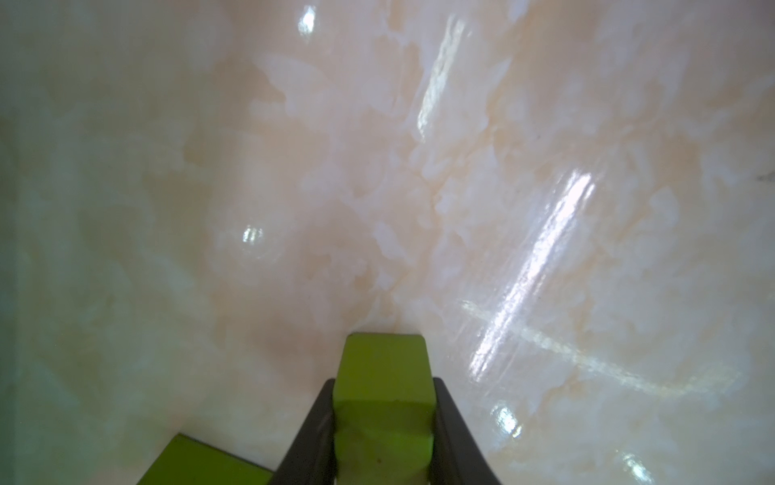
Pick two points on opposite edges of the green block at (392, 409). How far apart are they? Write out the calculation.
Actual span: about 2.8 cm
Opposite edges: (334, 409), (434, 409)
Span in pixels = 434 - 334 = 100 px
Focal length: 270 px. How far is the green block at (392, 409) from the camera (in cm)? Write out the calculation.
Depth = focal length * actual span / span in pixels = 270 * 2.8 / 100 = 7.6 cm
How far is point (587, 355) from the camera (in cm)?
10.3
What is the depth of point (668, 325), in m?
0.10
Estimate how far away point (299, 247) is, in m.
0.10
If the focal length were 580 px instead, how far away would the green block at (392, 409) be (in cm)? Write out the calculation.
Depth = focal length * actual span / span in pixels = 580 * 2.8 / 100 = 16.2 cm
